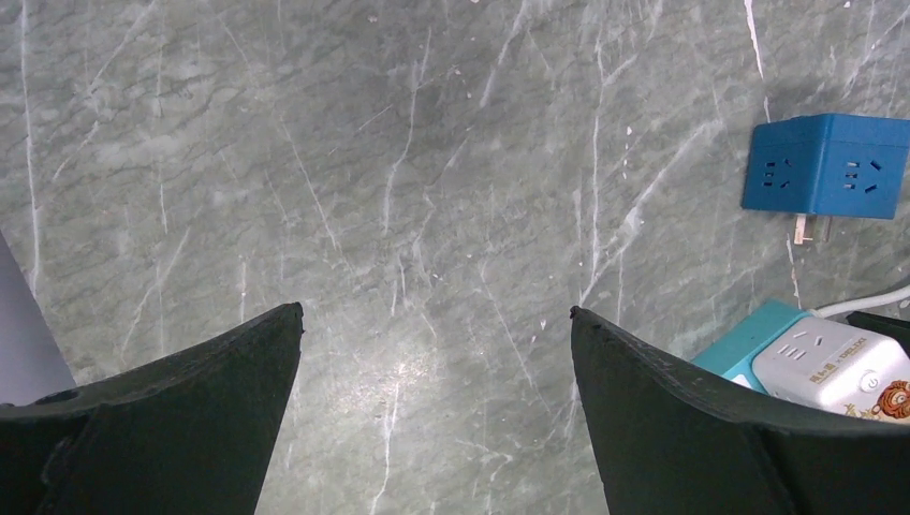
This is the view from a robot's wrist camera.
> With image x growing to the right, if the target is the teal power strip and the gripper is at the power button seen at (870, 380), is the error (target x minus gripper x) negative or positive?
negative
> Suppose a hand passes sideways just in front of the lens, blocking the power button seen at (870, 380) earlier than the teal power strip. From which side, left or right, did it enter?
right
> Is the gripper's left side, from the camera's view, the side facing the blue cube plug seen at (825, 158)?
no
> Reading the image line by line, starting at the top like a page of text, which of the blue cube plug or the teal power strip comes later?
the teal power strip
